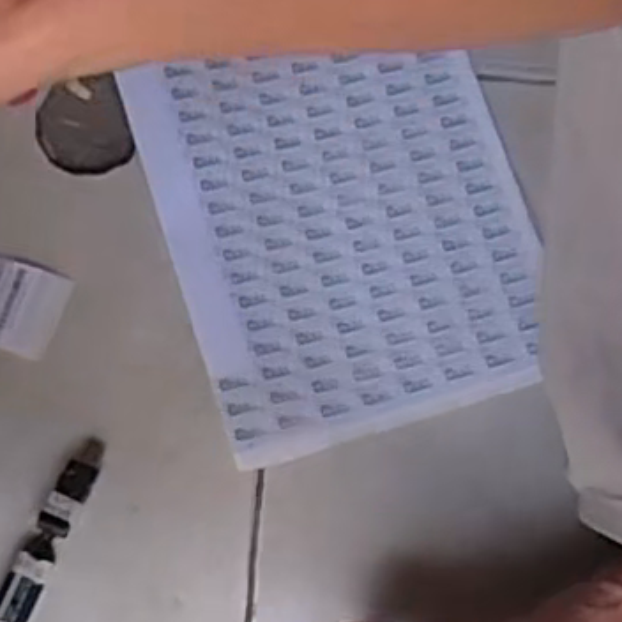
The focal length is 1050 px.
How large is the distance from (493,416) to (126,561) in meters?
0.221

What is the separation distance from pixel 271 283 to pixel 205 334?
4.8 centimetres

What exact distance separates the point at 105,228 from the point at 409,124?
19.1 centimetres

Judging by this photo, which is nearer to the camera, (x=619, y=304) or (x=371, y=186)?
(x=619, y=304)

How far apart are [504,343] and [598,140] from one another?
165 mm

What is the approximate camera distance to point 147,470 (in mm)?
575

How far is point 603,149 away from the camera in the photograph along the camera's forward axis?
1.541 ft

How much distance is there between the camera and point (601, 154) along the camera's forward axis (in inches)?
18.54

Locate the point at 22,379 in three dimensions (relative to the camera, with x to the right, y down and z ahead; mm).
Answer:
(-162, 39, 593)

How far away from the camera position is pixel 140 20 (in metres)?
0.370

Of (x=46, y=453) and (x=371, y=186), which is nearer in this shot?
(x=46, y=453)

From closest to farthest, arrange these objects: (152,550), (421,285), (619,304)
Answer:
(619,304) → (152,550) → (421,285)

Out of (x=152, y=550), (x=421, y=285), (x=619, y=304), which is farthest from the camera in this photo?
(x=421, y=285)

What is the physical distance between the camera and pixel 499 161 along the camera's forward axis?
0.645 m

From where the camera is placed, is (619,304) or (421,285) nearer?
(619,304)

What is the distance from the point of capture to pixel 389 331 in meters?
0.609

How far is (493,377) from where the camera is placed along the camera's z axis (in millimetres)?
600

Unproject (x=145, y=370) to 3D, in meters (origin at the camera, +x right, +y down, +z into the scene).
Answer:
(-0.093, 0.034, 0.596)

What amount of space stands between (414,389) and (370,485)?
0.060 m

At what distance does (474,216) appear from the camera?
2.091 ft

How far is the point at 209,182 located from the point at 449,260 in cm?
14.7

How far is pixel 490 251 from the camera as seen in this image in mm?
628

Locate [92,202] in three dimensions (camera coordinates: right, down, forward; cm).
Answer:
(-12.8, -6.2, 63.8)
